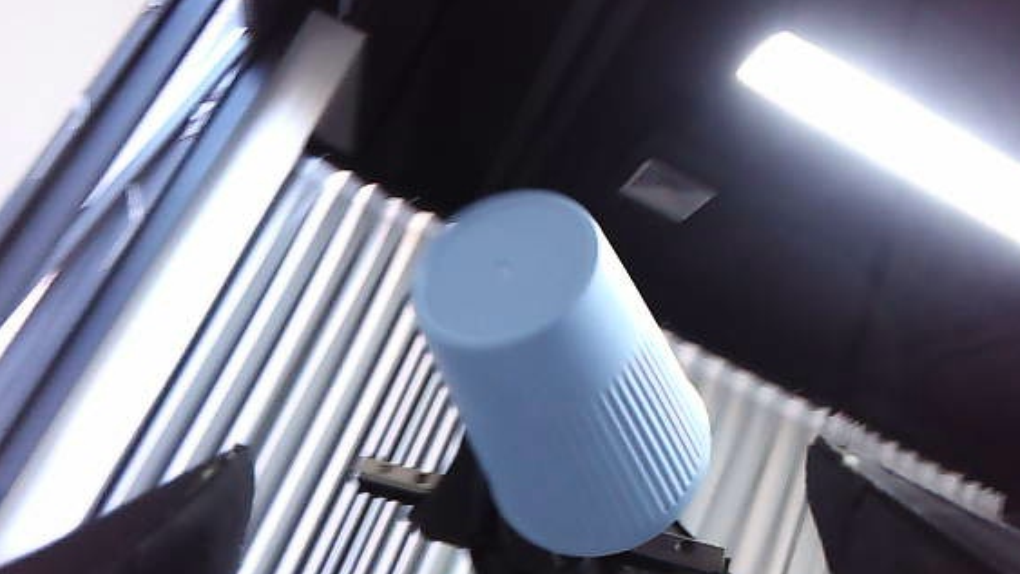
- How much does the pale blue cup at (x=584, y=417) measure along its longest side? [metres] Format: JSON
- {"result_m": 0.121}
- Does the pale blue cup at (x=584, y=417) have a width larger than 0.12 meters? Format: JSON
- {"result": false}
